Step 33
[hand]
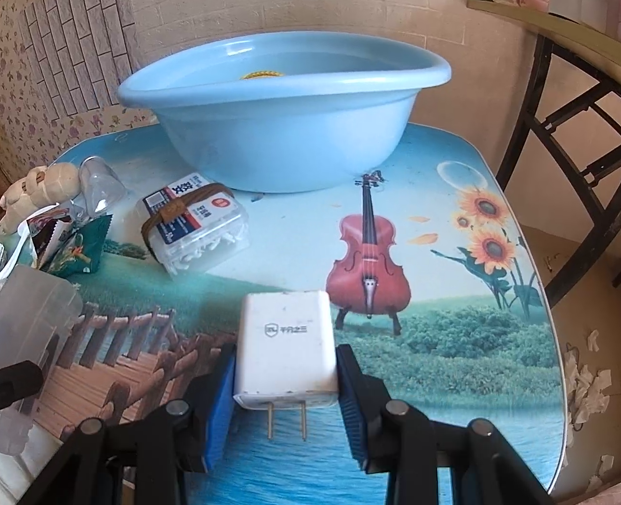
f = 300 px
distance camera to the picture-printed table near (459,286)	15.5 cm
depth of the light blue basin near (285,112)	13.5 cm
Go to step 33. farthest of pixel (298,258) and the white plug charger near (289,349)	Pixel (298,258)
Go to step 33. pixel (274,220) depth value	19.2 cm
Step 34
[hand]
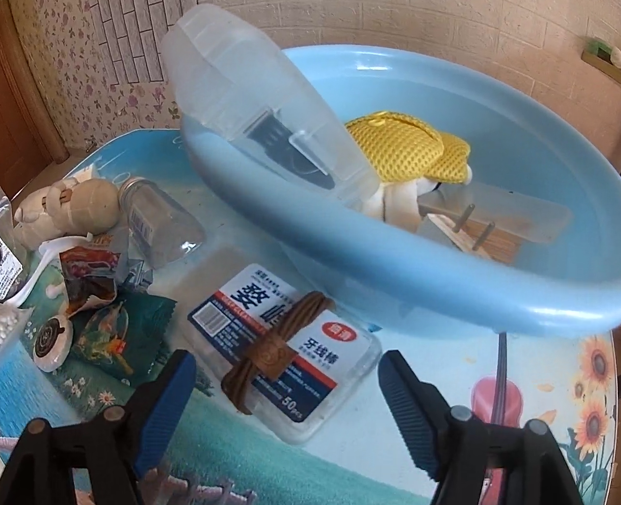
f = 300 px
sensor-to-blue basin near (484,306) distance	4.8 cm
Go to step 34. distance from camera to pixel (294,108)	8.8 cm
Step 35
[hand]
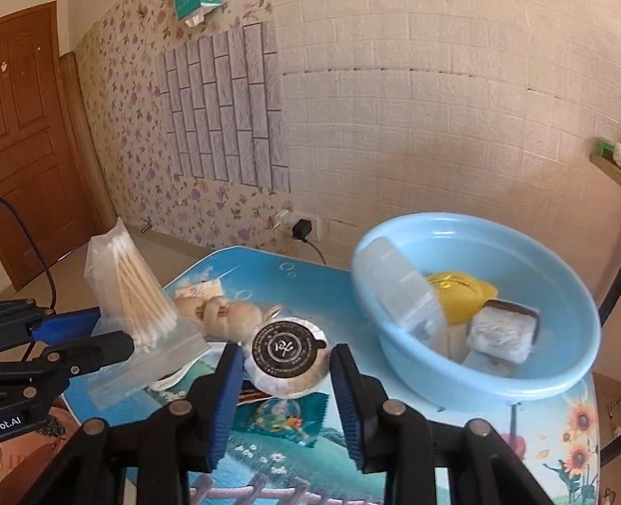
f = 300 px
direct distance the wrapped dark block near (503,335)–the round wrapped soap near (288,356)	16.7 cm
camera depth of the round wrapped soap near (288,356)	12.0 cm
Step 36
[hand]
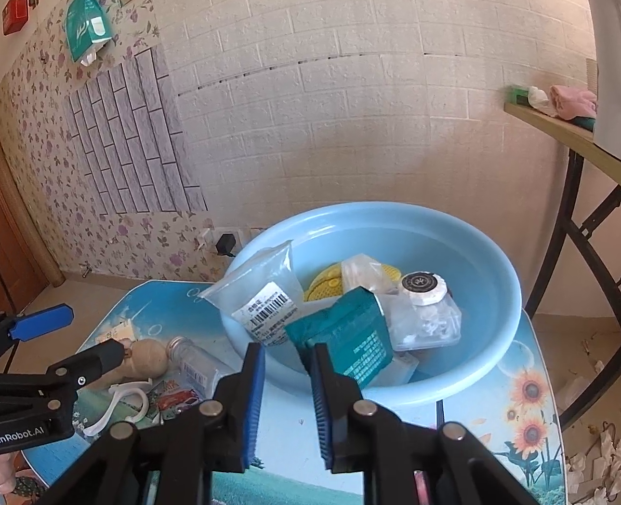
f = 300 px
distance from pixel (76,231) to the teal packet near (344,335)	172.9 cm
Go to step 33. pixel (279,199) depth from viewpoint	20.6 cm
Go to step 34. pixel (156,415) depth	6.7 cm
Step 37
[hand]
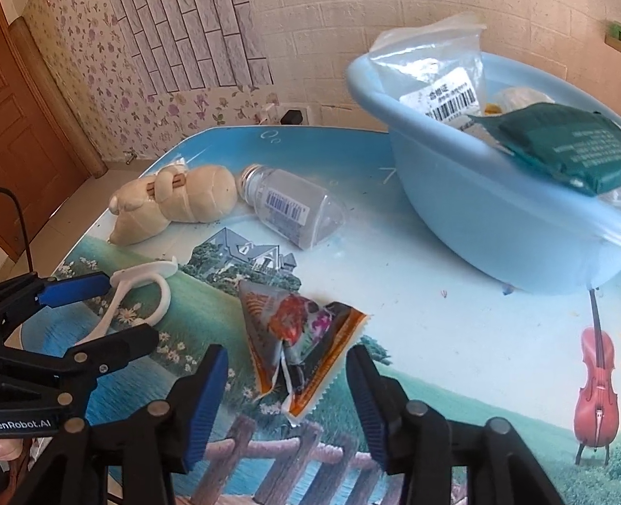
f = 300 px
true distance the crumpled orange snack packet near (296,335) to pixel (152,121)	142.0 cm
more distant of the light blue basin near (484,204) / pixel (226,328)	Pixel (226,328)
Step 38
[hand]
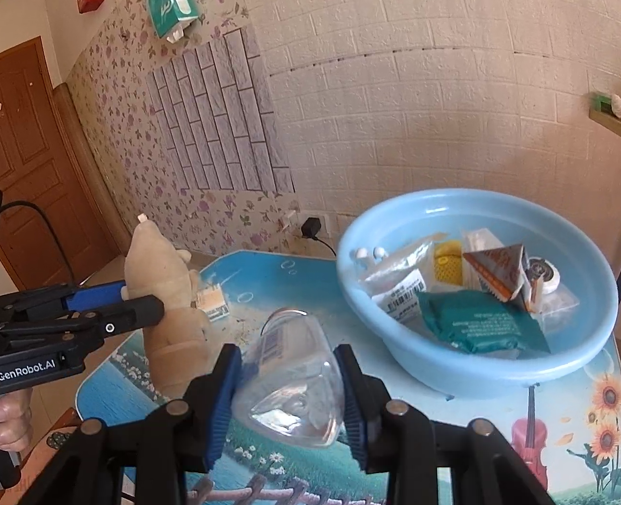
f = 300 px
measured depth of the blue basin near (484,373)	12.3 cm
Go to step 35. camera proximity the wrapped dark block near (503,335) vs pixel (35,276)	The wrapped dark block near (503,335)
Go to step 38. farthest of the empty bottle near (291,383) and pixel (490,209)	Pixel (490,209)
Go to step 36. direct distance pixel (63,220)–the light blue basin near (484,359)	187.6 cm
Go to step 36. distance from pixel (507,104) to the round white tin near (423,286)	61.4 cm
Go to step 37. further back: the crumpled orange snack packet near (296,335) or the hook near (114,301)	The hook
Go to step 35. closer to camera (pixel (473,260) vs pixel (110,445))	Pixel (110,445)
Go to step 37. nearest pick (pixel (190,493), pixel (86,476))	Pixel (86,476)
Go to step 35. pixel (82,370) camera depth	10.8 cm
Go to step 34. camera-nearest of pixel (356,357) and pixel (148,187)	Pixel (356,357)
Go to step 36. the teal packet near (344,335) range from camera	14.5 cm
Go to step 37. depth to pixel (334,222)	17.9 cm
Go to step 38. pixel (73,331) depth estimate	10.8 cm
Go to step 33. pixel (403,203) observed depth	20.4 cm
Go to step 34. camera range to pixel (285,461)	10.2 cm
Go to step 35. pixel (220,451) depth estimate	6.9 cm
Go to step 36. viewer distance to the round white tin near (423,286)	20.7 cm
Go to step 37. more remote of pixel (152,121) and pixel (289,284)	Pixel (152,121)
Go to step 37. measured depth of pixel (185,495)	9.6 cm
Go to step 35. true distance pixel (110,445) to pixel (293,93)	91.0 cm
